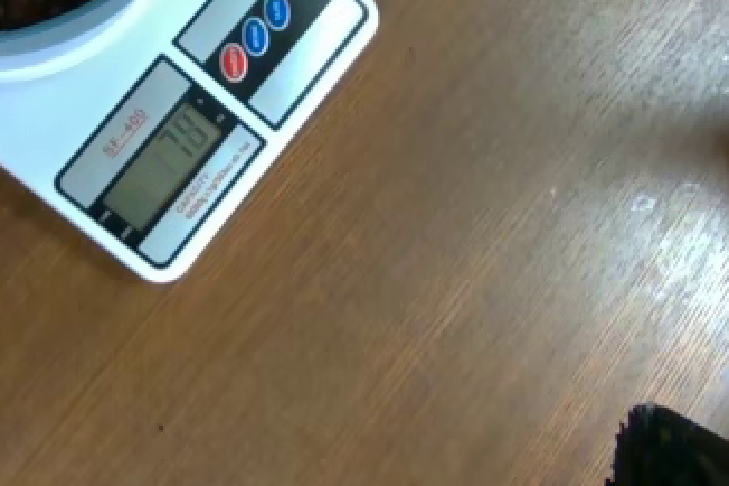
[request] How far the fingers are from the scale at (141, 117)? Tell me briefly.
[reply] The fingertips are 211 mm from the scale.
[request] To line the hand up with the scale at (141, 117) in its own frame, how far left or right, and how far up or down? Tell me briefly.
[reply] You'd move 60 mm to the left and 32 mm down.
